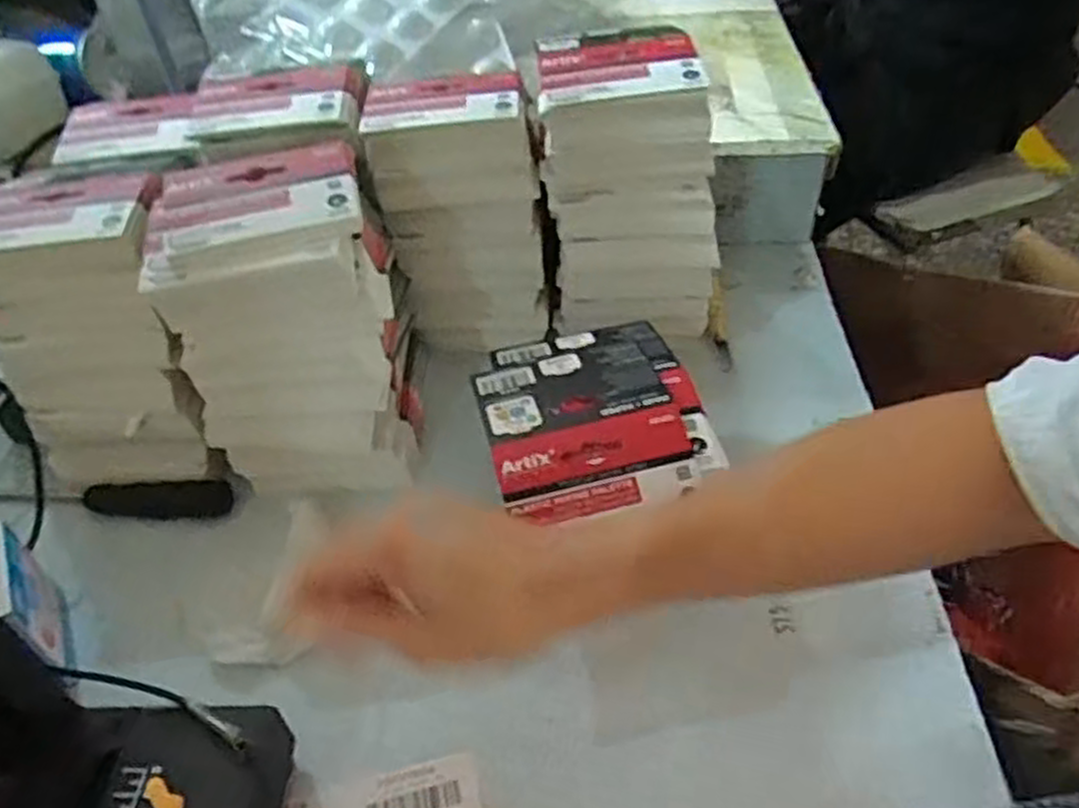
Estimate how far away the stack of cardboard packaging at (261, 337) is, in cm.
47.8
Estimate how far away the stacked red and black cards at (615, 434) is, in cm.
44.3
